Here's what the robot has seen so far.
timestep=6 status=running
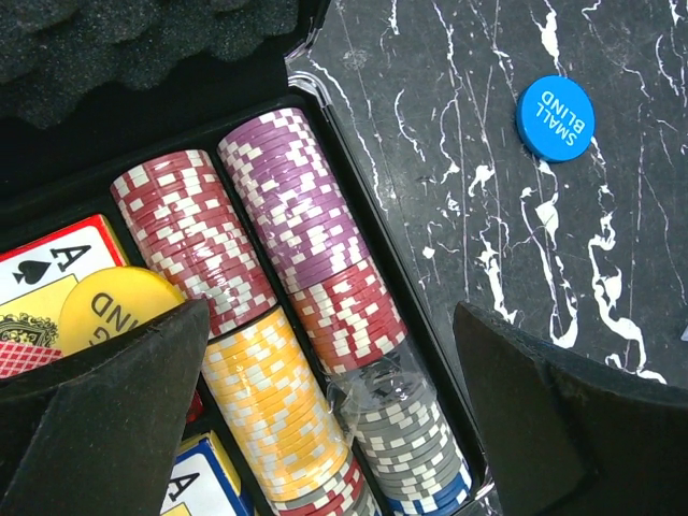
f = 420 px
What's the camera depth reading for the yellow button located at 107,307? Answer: 0.151 meters.
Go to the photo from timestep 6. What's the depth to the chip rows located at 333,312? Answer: 0.165 meters.
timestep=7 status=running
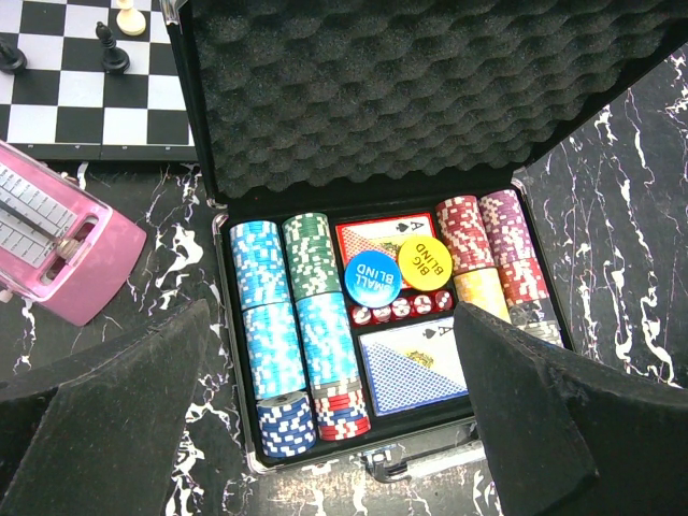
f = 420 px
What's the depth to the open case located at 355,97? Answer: 0.253 meters.
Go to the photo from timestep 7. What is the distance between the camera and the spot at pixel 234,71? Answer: 0.211 meters.
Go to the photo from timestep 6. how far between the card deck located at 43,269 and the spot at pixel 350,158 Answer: 0.127 meters.
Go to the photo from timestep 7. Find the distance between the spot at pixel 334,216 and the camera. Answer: 0.369 meters.
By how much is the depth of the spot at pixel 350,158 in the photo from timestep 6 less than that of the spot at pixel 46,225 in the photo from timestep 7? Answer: 0.083 meters.
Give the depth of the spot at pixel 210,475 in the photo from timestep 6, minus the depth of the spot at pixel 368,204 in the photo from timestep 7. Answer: -0.209 meters.
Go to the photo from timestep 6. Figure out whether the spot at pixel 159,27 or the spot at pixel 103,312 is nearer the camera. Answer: The spot at pixel 159,27.
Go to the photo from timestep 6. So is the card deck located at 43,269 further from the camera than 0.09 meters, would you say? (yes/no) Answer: Yes.
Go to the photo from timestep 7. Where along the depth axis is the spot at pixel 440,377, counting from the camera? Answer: 0.348 meters.
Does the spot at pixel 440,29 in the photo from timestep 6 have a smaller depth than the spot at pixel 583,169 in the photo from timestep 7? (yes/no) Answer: Yes.
